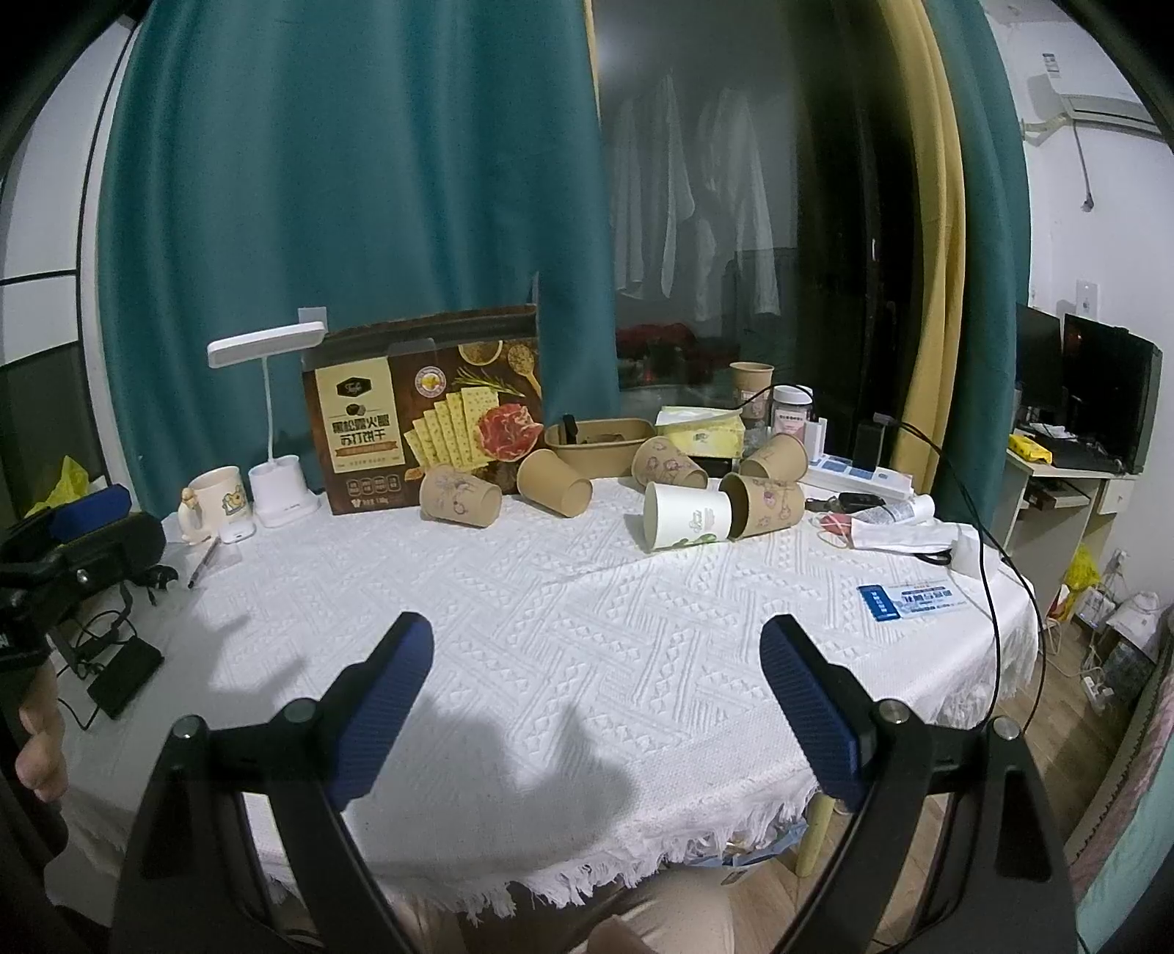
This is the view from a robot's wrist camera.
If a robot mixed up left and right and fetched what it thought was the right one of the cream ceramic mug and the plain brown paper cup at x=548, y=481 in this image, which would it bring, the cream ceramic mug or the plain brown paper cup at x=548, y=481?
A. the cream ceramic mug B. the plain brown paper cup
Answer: A
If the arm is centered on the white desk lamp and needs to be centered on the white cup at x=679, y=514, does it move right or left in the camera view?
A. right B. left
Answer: A
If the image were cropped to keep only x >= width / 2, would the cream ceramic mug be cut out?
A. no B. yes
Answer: B
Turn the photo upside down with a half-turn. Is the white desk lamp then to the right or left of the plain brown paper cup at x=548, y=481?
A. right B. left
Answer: A
